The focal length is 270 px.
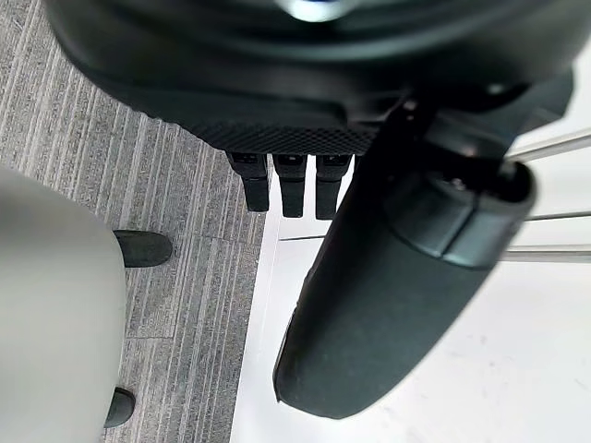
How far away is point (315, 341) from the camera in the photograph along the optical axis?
0.199 ft

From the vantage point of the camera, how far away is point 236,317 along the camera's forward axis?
631 mm

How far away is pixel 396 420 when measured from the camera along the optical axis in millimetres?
244

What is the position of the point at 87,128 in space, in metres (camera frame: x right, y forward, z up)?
(-0.412, 0.515, 0.197)

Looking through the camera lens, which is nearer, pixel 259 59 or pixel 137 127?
pixel 259 59

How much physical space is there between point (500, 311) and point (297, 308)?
0.184 metres

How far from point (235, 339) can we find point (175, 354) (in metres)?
0.124

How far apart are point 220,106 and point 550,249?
203 mm

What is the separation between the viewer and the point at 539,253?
6.68 inches

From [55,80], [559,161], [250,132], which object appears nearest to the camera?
[250,132]

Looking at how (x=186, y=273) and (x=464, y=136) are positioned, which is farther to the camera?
(x=186, y=273)

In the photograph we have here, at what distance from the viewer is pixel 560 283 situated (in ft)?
0.527

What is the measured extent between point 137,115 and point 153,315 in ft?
1.315

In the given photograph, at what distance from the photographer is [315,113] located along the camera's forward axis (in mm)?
55

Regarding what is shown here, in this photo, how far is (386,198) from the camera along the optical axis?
0.044m

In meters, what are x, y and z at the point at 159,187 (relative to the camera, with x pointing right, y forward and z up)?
(-0.304, 0.567, 0.095)

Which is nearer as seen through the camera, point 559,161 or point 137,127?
point 559,161

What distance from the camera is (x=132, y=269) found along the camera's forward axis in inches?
21.21

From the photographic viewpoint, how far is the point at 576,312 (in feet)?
0.501

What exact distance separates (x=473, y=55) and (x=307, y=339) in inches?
2.37

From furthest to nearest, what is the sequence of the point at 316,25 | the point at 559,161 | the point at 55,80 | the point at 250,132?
the point at 55,80 > the point at 559,161 > the point at 250,132 > the point at 316,25

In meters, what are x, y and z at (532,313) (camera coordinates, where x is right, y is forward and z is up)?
(0.141, 0.171, -0.050)

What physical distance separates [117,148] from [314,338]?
63.1cm
